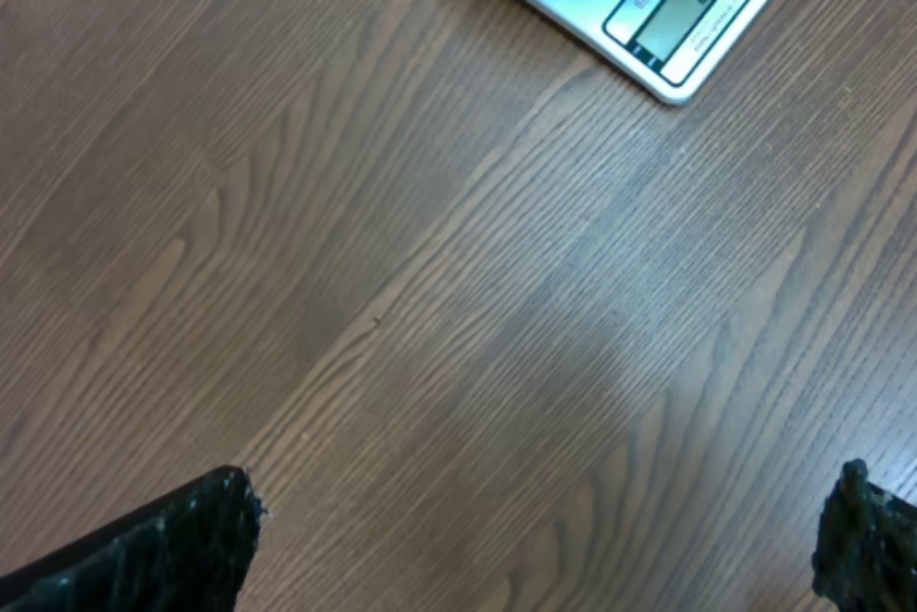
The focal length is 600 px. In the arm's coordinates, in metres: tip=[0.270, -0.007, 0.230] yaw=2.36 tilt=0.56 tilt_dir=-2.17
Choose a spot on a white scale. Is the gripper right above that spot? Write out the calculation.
White scale: pixel (660, 8)
Going straight down, the gripper lands at: (591, 381)
Offset right in the image ≈ 0.038 m
Offset up in the image ≈ 0.207 m
Image right, in the arm's axes = (cos(yaw), sin(yaw)) = (cos(2.36), sin(2.36)) = (-0.710, 0.704)
Image up, in the arm's axes = (-sin(yaw), cos(yaw)) = (-0.704, -0.710)
Move = offset right × image right + offset up × image up = 0.038 × (-0.710, 0.704) + 0.207 × (-0.704, -0.710) = (-0.173, -0.120) m
Target = tip + move = (0.270, -0.007) + (-0.173, -0.120) = (0.097, -0.127) m
Distance to move = √((-0.173)² + (-0.120)²) = 0.211 m
Lined up (within 0.02 m)? 0.211 ≥ 0.02, so no
